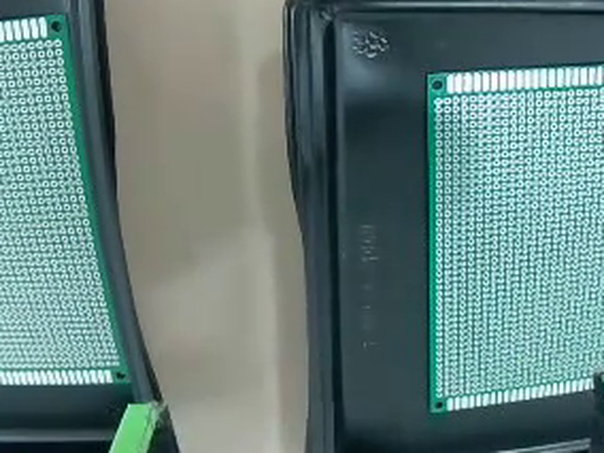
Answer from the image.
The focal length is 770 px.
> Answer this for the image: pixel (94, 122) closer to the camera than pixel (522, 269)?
Yes.
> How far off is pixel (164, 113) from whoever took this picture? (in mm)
210
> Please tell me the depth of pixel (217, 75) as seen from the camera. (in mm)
206
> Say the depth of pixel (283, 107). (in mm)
210
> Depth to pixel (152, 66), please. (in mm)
204
